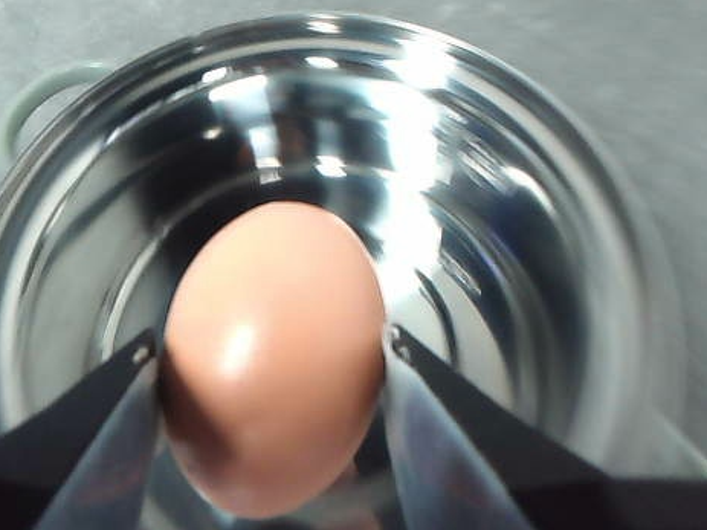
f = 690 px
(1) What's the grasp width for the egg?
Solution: 1.5 in or so.
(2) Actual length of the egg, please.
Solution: It's about 2.2 in long.
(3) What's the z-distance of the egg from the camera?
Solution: Approximately 4.3 in.
